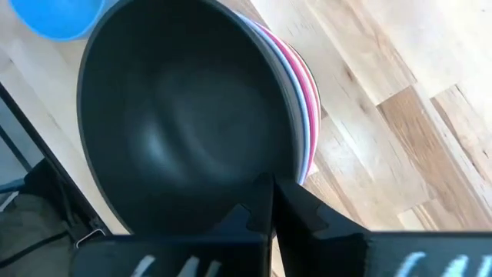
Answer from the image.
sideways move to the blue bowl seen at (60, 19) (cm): 23.9 left
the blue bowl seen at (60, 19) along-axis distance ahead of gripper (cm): 22.8
